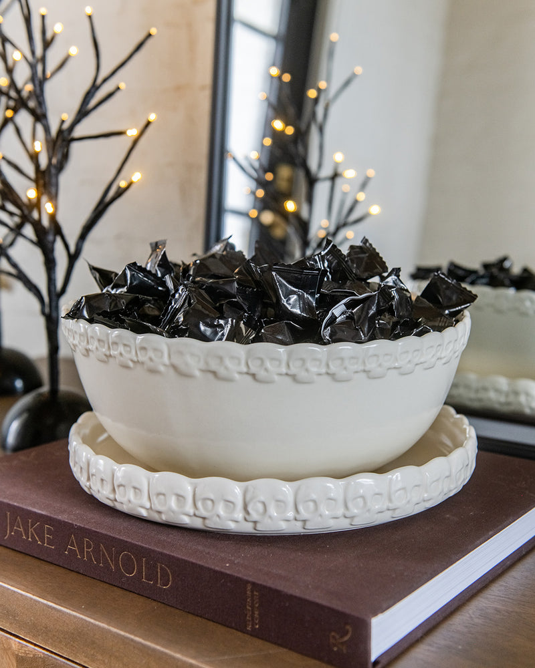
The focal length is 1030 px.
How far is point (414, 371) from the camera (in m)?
0.67
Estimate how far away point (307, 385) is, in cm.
63.7
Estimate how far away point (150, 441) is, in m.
0.68
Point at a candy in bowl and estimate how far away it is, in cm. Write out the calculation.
Pixel: (263, 379)
Edges: (79, 373), (450, 383)
Size in pixels = sqrt((450 - 79)^2 + (383 - 373)^2) = 371 px
Actual size: about 23.6 cm
Depth = focal length * actual size / size in pixels = 1030 * 23.6 / 371 = 65.5 cm
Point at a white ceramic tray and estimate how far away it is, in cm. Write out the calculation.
Pixel: (276, 496)
Edges: (82, 486), (467, 479)
Size in pixels = sqrt((467 - 82)^2 + (486 - 479)^2) = 385 px
Actual size: about 24.6 cm
Depth = focal length * actual size / size in pixels = 1030 * 24.6 / 385 = 65.8 cm
